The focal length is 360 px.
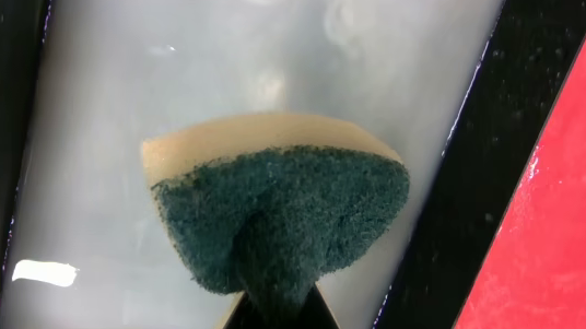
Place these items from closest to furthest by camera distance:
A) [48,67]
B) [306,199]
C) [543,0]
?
[306,199] < [48,67] < [543,0]

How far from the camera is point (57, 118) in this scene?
12.6 cm

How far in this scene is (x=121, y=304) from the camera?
149mm

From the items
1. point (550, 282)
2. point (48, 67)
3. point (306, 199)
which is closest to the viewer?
point (306, 199)

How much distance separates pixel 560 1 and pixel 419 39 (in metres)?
0.052

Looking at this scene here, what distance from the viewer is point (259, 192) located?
0.075 meters

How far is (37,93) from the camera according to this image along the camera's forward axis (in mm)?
122

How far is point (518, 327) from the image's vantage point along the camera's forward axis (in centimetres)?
22.5

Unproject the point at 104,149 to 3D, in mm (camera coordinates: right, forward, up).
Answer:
(-72, 133, 6)

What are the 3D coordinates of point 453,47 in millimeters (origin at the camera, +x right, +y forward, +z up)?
(71, 160, 52)

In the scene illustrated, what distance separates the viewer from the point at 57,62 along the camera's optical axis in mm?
122

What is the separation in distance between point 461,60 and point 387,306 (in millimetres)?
124

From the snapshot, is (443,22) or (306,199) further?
(443,22)

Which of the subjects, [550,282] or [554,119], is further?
[550,282]

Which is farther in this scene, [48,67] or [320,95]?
[320,95]

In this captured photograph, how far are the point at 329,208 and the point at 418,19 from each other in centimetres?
11.1

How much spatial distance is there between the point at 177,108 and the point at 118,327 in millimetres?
100

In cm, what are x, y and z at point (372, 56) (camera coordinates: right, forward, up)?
(3.3, 15.2, 4.6)

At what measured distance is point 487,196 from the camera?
0.484ft

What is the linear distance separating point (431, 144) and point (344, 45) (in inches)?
2.48

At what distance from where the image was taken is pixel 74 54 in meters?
0.123

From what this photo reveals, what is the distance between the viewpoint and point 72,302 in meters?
0.143

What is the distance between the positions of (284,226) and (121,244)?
0.098 m
